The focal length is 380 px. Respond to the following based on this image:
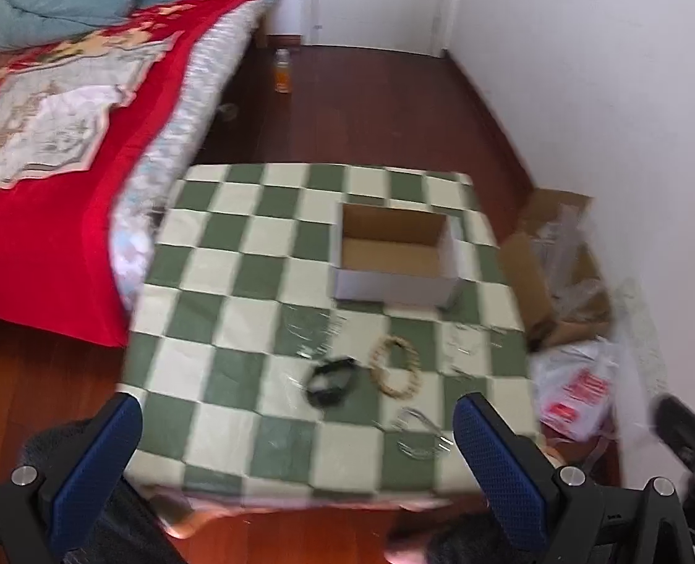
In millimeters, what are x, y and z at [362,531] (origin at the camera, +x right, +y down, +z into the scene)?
(51, 556, 719)

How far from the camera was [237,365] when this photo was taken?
1.531ft

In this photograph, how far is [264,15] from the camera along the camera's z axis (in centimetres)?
195.9

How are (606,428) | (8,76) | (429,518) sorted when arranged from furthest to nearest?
(8,76) > (606,428) > (429,518)

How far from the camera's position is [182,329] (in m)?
0.48

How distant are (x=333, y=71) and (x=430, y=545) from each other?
2.17 meters

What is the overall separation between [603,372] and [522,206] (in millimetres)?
866

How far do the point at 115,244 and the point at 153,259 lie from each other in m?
0.09

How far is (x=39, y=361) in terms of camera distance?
2.678ft

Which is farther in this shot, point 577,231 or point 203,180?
point 577,231

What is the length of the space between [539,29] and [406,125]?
2.586 feet

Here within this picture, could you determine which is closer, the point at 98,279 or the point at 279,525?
the point at 98,279

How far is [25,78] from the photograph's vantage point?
0.92 metres

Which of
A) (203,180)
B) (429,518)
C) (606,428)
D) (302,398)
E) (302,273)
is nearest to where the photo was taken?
(302,398)

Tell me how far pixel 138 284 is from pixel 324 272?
329 millimetres

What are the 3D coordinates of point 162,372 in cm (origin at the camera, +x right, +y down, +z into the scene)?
(-23.9, 12.0, 44.6)

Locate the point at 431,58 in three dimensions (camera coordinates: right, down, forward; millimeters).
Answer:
(624, -1509, 2232)

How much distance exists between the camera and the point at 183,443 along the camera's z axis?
0.40 metres

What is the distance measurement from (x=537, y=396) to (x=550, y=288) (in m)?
0.36

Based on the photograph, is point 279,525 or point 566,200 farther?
point 566,200

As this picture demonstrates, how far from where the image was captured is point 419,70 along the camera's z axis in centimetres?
207.3

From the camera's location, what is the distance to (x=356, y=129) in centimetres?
157.6

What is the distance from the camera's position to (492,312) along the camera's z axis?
56.0cm
